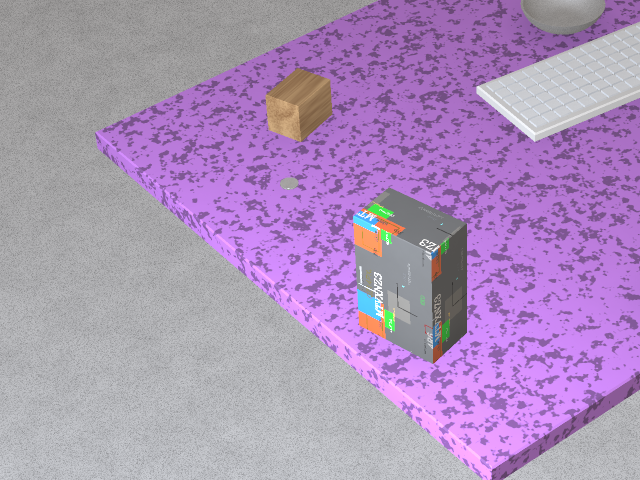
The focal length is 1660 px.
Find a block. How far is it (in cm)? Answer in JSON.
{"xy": [299, 104], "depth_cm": 209.9}
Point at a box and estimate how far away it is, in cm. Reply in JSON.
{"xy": [411, 274], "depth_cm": 174.8}
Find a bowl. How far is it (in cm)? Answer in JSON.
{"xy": [563, 14], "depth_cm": 232.0}
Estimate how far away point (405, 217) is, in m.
1.754
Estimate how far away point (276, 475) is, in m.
2.927
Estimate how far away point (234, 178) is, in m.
2.082
